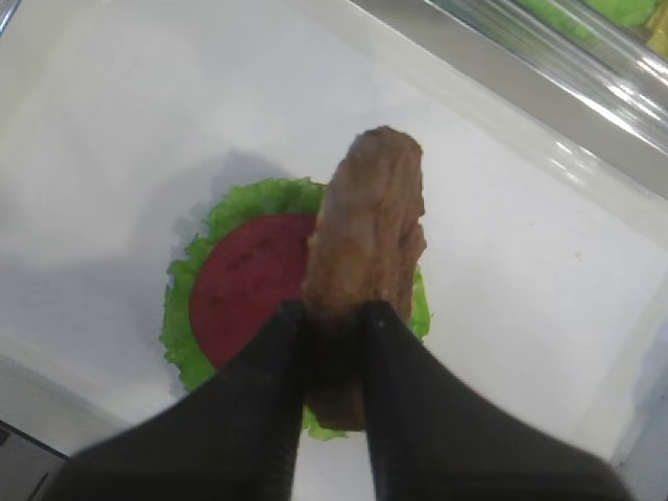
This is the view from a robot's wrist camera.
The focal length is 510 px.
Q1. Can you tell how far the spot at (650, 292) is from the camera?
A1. 26.6cm

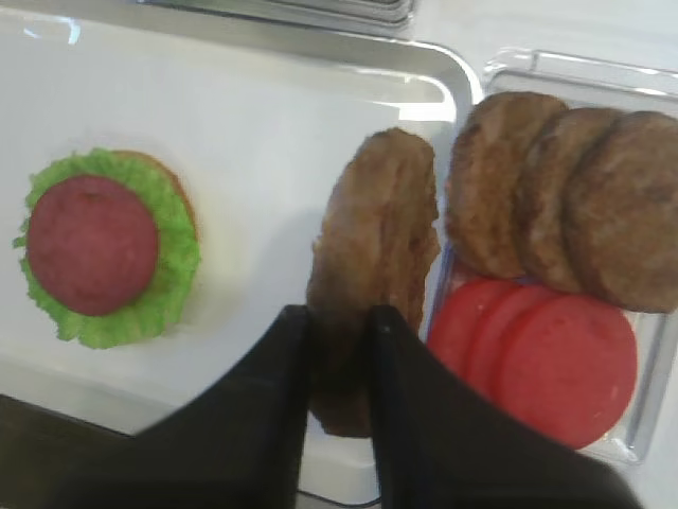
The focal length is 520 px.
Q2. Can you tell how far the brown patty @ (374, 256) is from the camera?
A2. 11.6cm

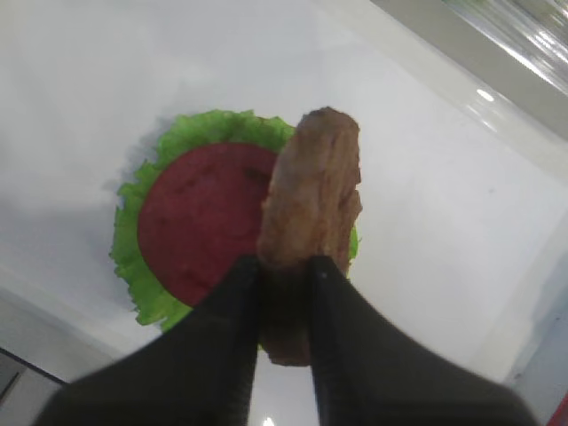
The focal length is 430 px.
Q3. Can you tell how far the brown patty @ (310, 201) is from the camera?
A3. 11.5cm

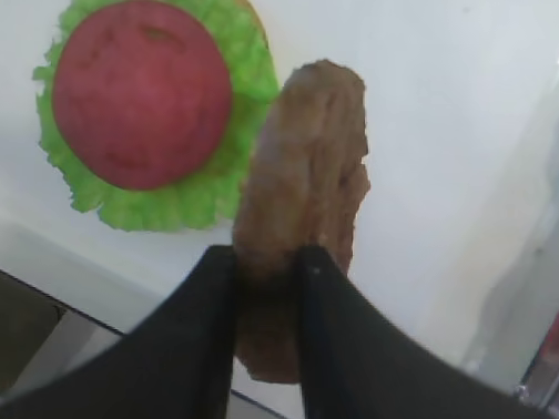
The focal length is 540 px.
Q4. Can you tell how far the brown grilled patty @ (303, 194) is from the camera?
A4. 11.6cm

